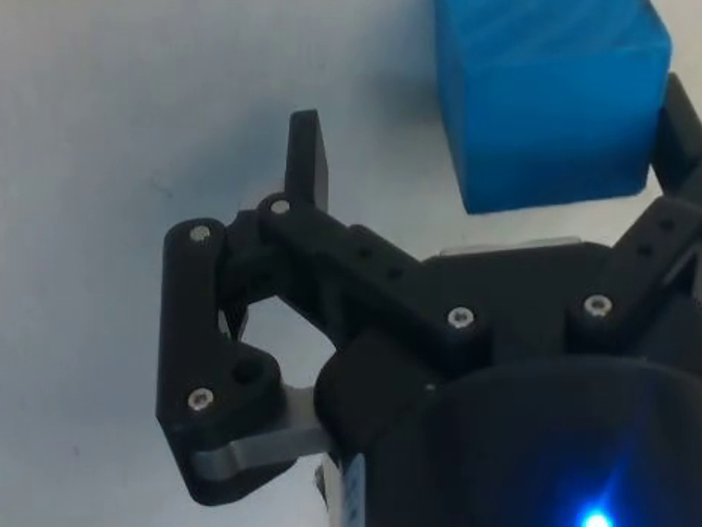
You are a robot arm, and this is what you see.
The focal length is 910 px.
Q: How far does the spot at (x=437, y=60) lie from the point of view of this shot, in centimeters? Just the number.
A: 26.2
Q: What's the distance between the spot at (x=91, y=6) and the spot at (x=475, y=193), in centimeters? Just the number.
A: 11.4
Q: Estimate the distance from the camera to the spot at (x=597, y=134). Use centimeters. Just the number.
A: 22.6
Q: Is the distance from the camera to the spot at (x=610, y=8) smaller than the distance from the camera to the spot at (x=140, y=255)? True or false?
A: True.
